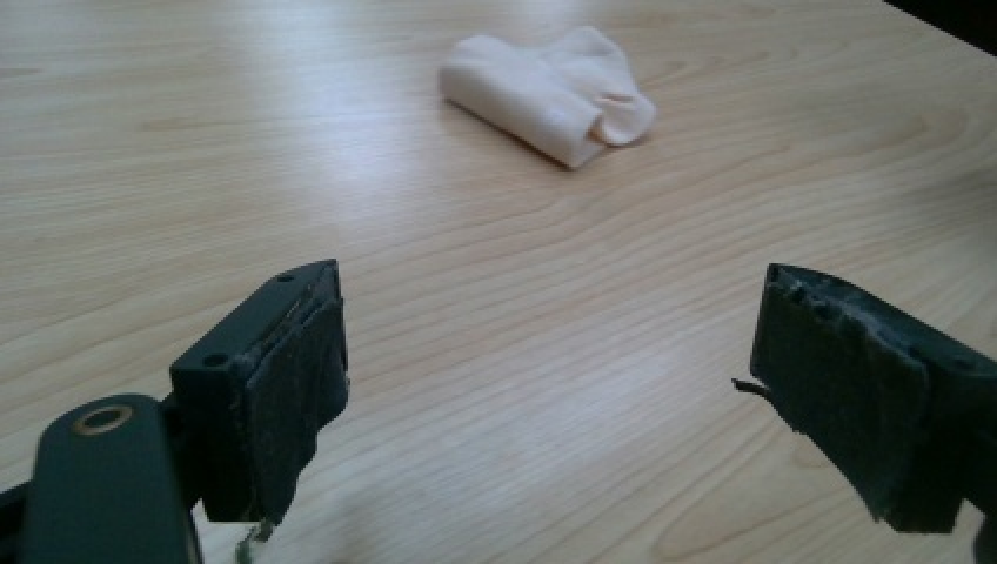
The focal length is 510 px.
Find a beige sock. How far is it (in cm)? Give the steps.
Position in the image: (551, 90)
Edges: (474, 38), (643, 132)
Span in the image = sqrt((643 - 474)**2 + (132 - 38)**2) = 193 px
Physical span ~ 9.5 cm
Distance from the camera = focal length * physical span / span in the image = 510 * 9.5 / 193 = 25.1 cm
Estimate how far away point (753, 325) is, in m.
0.192
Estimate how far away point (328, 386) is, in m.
0.087
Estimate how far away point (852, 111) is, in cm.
32.8
